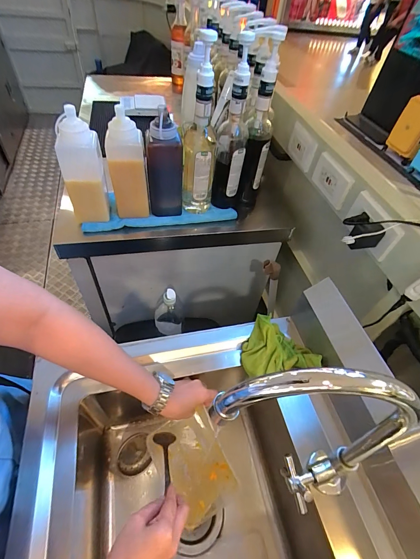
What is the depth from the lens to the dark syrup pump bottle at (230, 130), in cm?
69.3
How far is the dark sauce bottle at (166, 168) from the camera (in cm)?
66.8
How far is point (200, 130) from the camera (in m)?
0.60
